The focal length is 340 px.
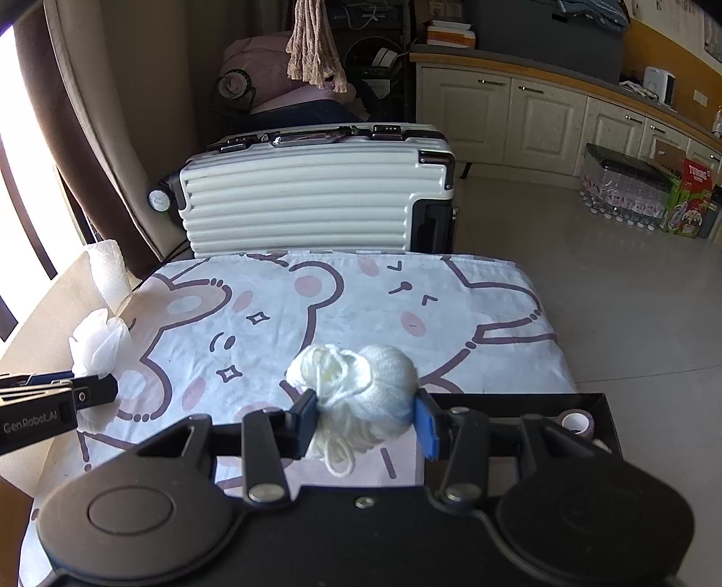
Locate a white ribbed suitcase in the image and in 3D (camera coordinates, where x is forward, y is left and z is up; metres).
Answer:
(316, 194), at (0.507, 0.081, 0.188)

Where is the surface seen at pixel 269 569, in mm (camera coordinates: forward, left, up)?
(38, 15, -38)

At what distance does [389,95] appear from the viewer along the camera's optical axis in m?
1.005

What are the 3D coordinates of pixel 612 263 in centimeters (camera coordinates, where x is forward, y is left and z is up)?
(85.0, -77.5, 15.9)

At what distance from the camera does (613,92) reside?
2.842 feet

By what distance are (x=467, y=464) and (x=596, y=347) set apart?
74.3 cm

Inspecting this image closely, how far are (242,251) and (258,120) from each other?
1.033ft

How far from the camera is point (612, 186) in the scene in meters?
0.965

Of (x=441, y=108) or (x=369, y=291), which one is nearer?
(x=369, y=291)

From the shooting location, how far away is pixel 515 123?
3.559ft

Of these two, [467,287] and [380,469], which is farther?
[467,287]

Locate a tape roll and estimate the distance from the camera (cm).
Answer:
(578,422), 28.2 cm

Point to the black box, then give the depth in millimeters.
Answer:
[533, 400], 295 millimeters

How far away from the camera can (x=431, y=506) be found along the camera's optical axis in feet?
0.175

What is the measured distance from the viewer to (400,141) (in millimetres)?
493

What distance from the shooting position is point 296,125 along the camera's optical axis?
0.621 meters

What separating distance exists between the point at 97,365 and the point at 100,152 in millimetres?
467

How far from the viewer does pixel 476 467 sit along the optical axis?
0.064 m

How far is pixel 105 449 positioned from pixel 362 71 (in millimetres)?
1190

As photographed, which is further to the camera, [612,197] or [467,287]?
[612,197]
